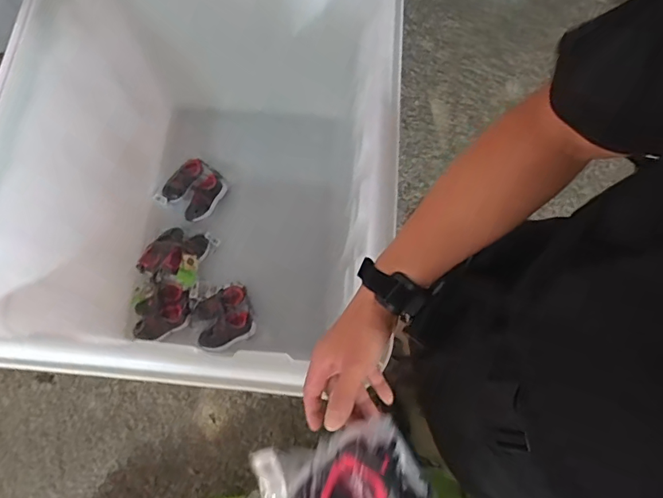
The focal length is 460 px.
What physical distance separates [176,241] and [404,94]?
0.96 metres

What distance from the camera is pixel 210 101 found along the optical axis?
1.45 meters

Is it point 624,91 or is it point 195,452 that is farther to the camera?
point 195,452

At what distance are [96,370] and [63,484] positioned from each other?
2.584 feet

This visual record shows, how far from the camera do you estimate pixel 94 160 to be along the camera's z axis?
1.10m

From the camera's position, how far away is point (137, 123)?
4.041 feet

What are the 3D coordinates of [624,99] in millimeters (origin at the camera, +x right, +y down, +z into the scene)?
(193, -100, 318)

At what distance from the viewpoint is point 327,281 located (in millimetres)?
1437

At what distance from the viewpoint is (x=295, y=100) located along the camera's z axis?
143.3 cm

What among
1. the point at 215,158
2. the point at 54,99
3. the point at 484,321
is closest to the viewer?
the point at 484,321

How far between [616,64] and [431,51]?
156.8 centimetres

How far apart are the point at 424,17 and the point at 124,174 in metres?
1.27

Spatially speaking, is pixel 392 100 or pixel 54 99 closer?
pixel 392 100

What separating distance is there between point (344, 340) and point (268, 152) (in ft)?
4.11

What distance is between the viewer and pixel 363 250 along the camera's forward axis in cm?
84.0

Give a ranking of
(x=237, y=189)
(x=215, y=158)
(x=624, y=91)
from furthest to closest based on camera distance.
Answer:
(x=215, y=158)
(x=237, y=189)
(x=624, y=91)

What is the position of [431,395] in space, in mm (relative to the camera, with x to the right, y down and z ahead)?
(108, 160, 517)

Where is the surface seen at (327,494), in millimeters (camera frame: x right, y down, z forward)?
(-5, 220, 420)

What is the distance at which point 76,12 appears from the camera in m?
0.95

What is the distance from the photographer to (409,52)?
5.655 ft

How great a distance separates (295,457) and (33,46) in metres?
0.94

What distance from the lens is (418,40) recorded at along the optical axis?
1.74 meters

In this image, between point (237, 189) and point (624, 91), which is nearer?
point (624, 91)
